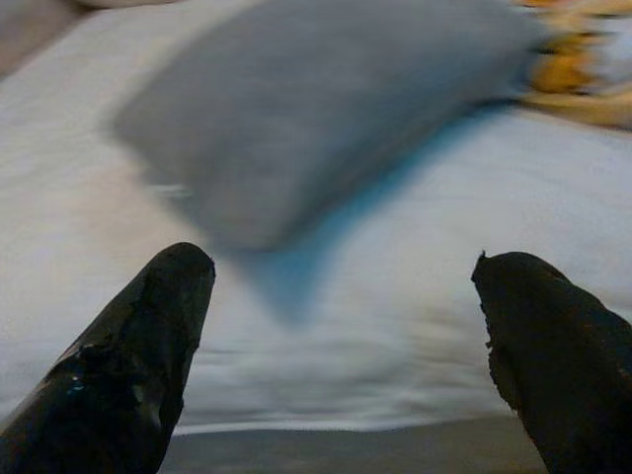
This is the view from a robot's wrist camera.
Figure out whether the point at (294, 279) or the point at (189, 274) is nearer the camera.
(a) the point at (294, 279) (b) the point at (189, 274)
b
Give the 3D distance separating the point at (617, 340) and the point at (294, 279).
(a) 53.8cm (b) 28.6cm
b
Tell me which of the point at (533, 218) and the point at (321, 79) is more distant from the lens.
(a) the point at (321, 79) (b) the point at (533, 218)
b
What's the distance to the point at (617, 340) from the camera position?
(a) 3.7cm (b) 2.1cm (c) 6.4cm (d) 1.2cm
c
how far is it the point at (189, 274) to the point at (403, 275)
(a) 26.5cm (b) 46.0cm
a
